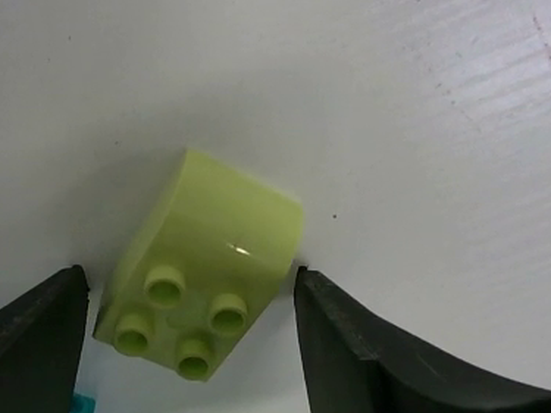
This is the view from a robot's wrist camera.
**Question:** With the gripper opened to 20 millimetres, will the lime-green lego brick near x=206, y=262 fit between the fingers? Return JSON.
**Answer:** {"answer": false}

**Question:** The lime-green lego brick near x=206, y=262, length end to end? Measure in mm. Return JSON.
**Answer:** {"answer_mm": 51}

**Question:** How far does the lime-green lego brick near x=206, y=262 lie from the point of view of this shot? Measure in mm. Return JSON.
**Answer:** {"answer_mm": 130}

